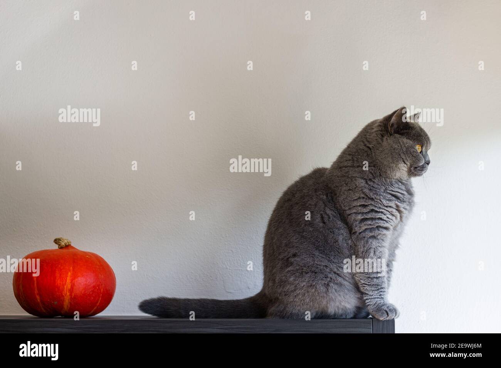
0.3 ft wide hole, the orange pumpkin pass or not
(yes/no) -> no
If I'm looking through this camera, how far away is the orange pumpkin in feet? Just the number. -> 4.1
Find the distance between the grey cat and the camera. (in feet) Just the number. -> 4.3
